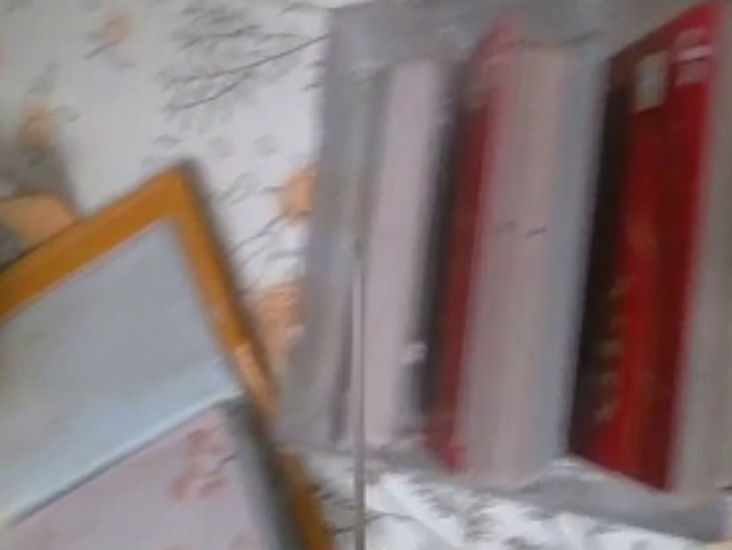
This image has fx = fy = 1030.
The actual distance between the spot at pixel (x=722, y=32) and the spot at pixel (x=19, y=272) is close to 22 centimeters.
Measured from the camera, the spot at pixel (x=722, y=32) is 18 centimeters away.
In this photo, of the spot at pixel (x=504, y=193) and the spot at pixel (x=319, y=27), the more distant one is the spot at pixel (x=319, y=27).
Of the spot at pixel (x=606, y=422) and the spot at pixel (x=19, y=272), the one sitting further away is the spot at pixel (x=19, y=272).
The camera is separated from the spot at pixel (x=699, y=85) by 18 centimeters.
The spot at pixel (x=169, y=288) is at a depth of 29 centimeters.
